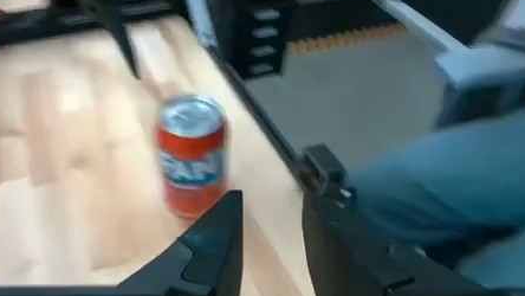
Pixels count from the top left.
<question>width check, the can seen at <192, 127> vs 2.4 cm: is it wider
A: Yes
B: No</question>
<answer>A</answer>
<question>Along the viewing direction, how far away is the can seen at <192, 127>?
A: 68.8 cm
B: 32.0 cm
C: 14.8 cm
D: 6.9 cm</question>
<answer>B</answer>
